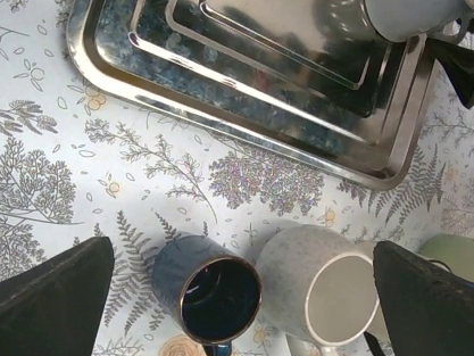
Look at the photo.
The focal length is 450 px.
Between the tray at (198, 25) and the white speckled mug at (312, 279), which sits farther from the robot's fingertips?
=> tray
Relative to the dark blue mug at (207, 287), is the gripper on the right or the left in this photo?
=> right
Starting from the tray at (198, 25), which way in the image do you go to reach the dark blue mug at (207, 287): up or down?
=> down
